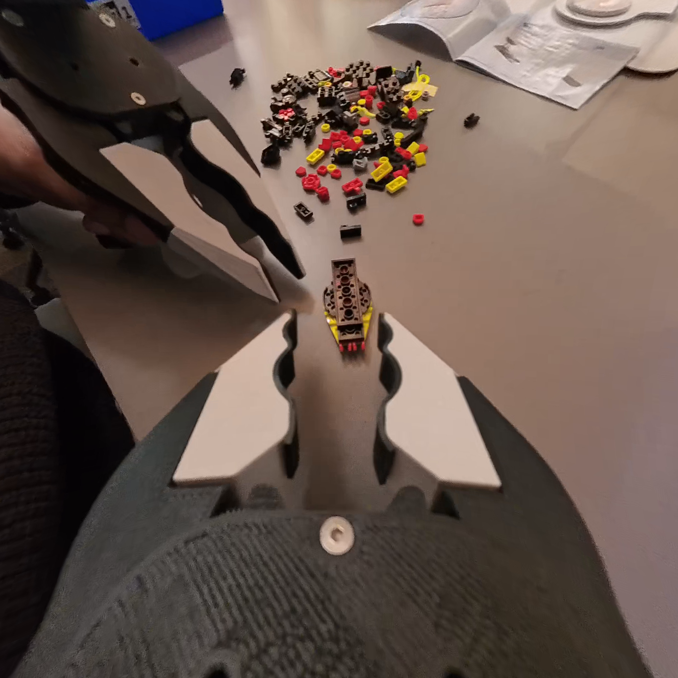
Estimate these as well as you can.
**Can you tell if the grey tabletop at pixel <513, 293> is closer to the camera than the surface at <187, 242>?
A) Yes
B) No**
B) No

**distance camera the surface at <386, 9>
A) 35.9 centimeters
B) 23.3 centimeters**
A) 35.9 centimeters

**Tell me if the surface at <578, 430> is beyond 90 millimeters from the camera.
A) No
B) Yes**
B) Yes

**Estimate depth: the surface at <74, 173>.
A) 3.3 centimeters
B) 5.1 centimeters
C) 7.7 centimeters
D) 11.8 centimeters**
D) 11.8 centimeters

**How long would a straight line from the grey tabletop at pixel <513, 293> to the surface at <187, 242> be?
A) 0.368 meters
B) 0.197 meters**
B) 0.197 meters

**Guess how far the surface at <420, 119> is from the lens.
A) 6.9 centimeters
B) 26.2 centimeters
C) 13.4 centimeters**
B) 26.2 centimeters

